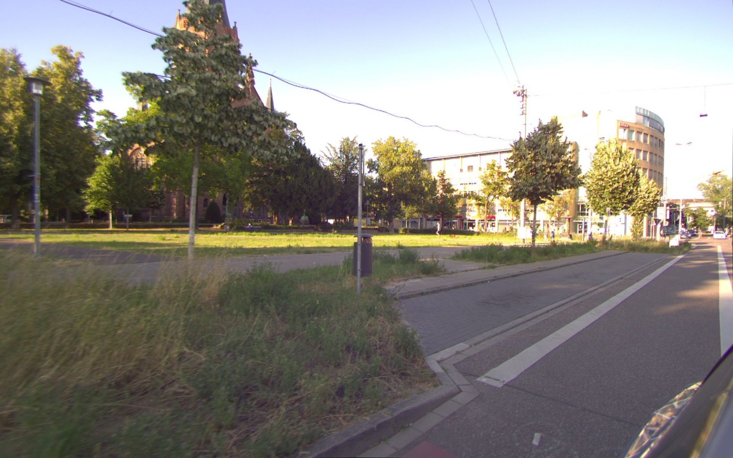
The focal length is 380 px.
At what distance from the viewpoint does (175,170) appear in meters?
36.2

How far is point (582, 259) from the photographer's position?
1663 cm

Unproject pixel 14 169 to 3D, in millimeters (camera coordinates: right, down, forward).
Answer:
(-24277, -3720, 26482)

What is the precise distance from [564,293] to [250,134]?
7.53m

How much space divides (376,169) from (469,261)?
50674 millimetres

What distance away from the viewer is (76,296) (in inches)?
178

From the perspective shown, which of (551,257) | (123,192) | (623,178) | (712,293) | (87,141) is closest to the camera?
(712,293)

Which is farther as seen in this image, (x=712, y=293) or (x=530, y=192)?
(x=530, y=192)

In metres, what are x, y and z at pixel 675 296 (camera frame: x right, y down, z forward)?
(7.12, 1.57, 8.60)

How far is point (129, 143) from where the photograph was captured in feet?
20.2

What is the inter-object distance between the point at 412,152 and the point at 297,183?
19.4m

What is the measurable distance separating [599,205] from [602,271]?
18377mm

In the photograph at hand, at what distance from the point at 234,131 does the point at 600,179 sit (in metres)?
27.8

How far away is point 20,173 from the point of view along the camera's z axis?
28786 mm

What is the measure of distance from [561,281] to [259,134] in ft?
29.0

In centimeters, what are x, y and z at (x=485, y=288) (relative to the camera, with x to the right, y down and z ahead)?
(286, 142, 877)

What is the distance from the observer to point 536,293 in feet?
28.0

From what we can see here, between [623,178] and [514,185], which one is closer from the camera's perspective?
[514,185]

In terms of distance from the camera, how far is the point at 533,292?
856 cm

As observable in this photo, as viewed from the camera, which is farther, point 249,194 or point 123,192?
point 249,194

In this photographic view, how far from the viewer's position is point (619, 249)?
25.2 m

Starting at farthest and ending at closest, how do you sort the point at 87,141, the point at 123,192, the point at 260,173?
1. the point at 87,141
2. the point at 260,173
3. the point at 123,192

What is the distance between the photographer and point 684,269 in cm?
1434
